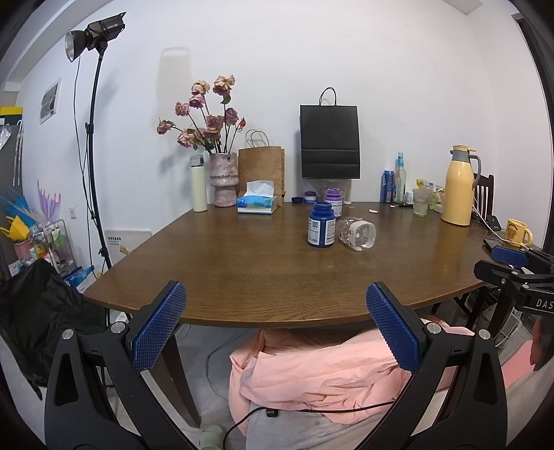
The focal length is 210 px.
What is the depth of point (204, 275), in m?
0.375
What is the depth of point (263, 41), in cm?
79.6
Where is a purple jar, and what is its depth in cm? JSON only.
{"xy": [333, 196], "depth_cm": 70.6}
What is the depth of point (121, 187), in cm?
101.4
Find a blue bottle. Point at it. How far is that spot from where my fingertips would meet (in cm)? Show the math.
Where the fingertips would meet: at (275, 276), depth: about 13.1 cm
Blue bottle: at (322, 217), depth: about 47.3 cm
Ahead = object depth - fingertip depth = 47.3 - 13.1 = 34.2 cm
Right of the fingertips: about 10.5 cm
Down from the fingertips: about -4.2 cm
Straight-line distance = sqrt(ahead^2 + right^2 + down^2) = sqrt(34.2^2 + 10.5^2 + (-4.2)^2) = 36.0 cm
